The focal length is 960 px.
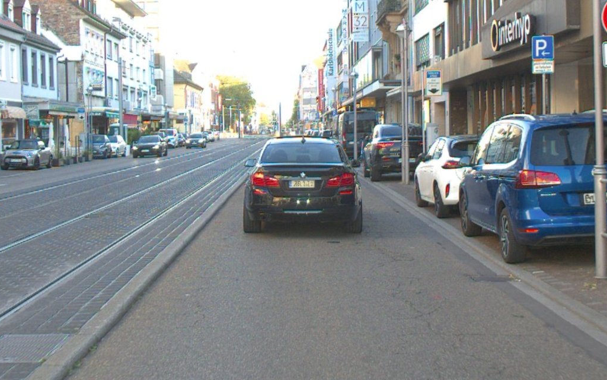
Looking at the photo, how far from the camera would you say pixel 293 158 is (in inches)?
553

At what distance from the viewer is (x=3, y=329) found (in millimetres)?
7521

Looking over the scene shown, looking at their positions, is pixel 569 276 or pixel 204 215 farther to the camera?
pixel 204 215

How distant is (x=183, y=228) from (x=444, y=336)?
7.92m

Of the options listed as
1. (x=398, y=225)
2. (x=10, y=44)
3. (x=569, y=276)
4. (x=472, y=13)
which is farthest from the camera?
(x=10, y=44)

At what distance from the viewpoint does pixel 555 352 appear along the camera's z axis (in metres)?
6.92

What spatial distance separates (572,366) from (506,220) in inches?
217

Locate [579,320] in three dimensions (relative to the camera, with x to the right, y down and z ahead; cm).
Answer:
(237, 106, 830)

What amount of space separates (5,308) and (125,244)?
4.66 metres

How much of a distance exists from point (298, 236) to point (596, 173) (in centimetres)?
513

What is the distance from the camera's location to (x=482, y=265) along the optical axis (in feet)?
38.3

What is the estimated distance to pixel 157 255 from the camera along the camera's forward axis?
1170cm

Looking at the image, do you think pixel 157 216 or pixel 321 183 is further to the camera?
pixel 157 216

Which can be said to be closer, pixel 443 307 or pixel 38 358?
pixel 38 358

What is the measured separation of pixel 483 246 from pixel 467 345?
6075mm

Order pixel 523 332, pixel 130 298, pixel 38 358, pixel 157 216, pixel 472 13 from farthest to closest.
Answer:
pixel 472 13
pixel 157 216
pixel 130 298
pixel 523 332
pixel 38 358

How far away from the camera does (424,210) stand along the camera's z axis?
19.1m

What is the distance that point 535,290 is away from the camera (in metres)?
9.81

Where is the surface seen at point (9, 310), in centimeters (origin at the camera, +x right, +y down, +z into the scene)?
(-256, 99, 841)

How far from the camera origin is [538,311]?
8.73 m

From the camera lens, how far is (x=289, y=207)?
13898 mm

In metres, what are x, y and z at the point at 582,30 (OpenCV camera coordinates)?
(5.03, -2.73, 17.14)

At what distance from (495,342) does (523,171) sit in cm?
428
